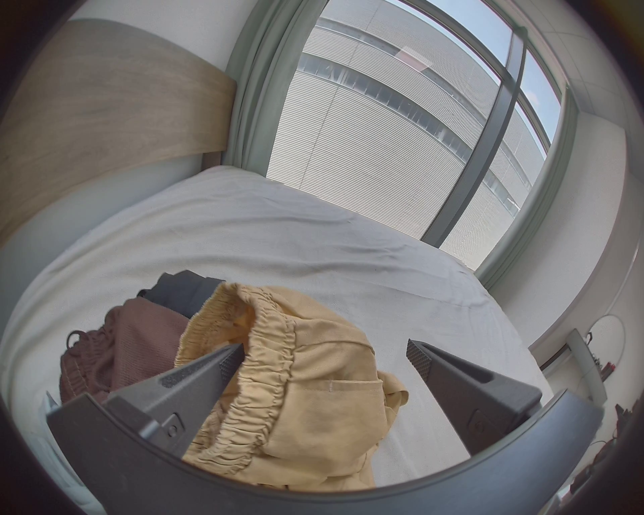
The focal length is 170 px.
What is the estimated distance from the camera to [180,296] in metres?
0.179

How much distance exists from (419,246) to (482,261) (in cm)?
111.6

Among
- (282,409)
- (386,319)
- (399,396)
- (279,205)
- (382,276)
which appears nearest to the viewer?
(282,409)

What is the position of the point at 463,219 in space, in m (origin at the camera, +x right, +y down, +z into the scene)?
(1.150, -0.312, 1.153)

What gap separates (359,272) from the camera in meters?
0.483

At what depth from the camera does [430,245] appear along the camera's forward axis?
47.83 inches

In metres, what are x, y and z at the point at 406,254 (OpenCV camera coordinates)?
(0.408, -0.014, 0.786)

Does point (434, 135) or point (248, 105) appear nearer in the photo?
point (248, 105)

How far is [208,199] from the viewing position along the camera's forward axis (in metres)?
0.477

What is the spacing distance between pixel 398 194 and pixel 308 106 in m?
0.833

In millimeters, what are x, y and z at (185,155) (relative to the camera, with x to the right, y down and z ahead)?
(-541, -410, 518)

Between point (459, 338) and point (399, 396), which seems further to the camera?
point (459, 338)

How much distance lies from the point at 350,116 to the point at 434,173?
72.5 centimetres

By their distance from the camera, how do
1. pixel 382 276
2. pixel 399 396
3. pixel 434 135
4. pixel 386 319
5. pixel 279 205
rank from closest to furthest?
pixel 399 396 < pixel 386 319 < pixel 382 276 < pixel 279 205 < pixel 434 135

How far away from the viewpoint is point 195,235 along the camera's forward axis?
1.105 feet

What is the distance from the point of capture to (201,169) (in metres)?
0.736

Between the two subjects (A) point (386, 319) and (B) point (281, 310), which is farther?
(A) point (386, 319)

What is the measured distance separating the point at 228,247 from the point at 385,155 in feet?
3.606

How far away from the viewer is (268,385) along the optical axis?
0.077 metres

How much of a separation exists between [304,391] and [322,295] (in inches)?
10.66

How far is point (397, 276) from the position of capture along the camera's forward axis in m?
0.556

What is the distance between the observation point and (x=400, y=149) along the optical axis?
3.180ft

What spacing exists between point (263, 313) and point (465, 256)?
6.193ft
